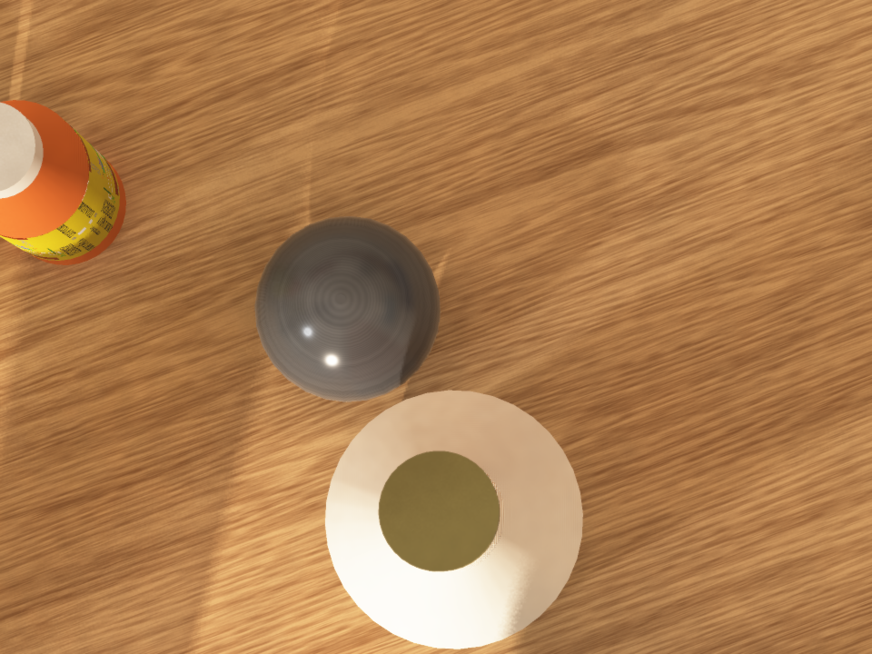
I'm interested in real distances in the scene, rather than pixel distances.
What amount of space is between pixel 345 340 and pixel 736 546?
16.9cm

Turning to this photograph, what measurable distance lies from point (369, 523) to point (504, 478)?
41 mm

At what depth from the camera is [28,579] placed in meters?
0.915

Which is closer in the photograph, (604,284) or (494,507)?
(494,507)

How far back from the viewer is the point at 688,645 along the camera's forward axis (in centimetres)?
90.3

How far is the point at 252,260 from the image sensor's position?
3.029 feet

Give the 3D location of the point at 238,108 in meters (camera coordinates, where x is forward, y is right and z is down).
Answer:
(0.929, -0.074, -0.082)

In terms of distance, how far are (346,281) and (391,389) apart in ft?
0.158

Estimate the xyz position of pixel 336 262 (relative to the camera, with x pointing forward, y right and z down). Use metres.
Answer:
(0.857, -0.035, -0.023)

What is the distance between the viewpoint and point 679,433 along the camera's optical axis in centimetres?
91.1

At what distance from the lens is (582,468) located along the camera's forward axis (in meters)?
0.911

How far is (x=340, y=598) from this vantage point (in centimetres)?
91.0

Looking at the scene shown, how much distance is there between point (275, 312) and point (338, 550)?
16.4 cm

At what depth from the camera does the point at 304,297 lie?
0.856m

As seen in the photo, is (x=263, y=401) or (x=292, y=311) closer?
(x=292, y=311)

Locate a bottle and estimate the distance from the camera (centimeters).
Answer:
(453,520), 61.1 centimeters

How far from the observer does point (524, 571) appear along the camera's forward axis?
69.5 centimetres

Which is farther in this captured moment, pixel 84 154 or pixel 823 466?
pixel 823 466
